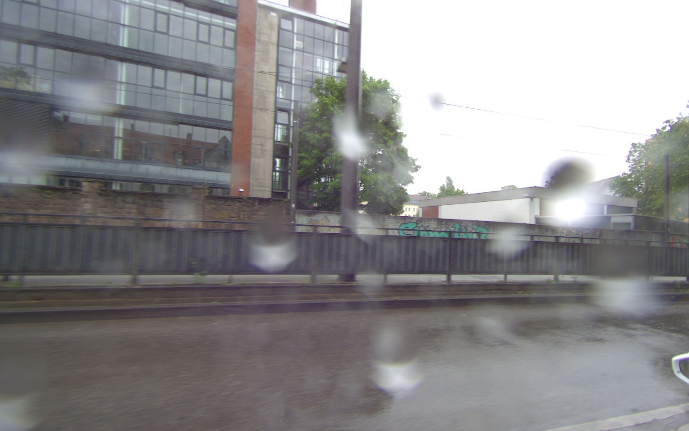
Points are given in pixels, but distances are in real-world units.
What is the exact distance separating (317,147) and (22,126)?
1814 cm

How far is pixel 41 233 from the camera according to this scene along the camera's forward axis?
16.9 ft

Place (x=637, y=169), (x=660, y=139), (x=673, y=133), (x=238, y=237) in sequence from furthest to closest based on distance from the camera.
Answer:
(x=637, y=169)
(x=660, y=139)
(x=673, y=133)
(x=238, y=237)

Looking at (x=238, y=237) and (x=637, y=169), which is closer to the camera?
(x=238, y=237)

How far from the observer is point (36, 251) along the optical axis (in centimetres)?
507

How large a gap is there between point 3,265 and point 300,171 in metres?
19.9

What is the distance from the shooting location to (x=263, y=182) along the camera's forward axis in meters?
26.6

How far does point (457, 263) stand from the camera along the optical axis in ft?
23.9

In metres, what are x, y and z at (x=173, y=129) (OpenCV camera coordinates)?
(-12.34, -6.03, 25.14)

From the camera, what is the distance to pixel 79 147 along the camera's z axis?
62.9 feet

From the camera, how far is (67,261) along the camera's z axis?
5.53 meters

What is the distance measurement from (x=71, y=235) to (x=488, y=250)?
7547 millimetres

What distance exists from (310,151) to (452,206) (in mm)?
18590

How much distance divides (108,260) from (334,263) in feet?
12.4

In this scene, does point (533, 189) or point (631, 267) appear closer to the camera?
point (631, 267)

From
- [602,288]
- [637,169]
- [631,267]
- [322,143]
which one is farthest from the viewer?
[637,169]

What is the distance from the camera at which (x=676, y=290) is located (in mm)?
8400

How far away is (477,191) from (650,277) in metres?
24.2

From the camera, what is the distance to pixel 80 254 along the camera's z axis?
17.2 ft

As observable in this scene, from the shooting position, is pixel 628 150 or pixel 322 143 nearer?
pixel 322 143

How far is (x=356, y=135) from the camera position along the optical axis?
22.2ft

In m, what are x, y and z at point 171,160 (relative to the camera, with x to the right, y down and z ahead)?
(-10.44, -3.33, 21.02)

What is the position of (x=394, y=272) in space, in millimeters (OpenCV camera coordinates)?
(914, 994, 6783)
